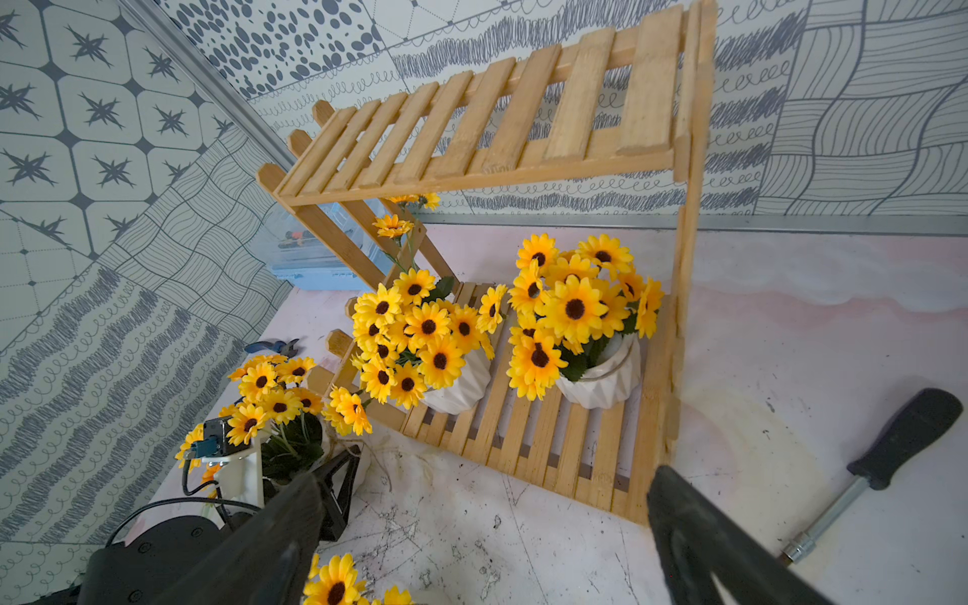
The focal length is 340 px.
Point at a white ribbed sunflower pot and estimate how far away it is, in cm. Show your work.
Pixel: (451, 400)
Edge pixels: (437, 411), (490, 361)
Apparent size = √((490 - 437)² + (411 - 361)²) = 73 px
Real size ≈ 7.8 cm
Distance from the camera = focal length × real size / apparent size = 340 × 7.8 / 73 = 36.3 cm
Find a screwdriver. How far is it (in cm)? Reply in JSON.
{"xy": [875, 473], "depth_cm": 24.4}
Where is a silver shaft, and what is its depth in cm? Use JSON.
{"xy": [801, 545], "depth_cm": 24.2}
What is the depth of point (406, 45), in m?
0.417
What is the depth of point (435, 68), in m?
0.426
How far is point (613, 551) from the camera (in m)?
0.292
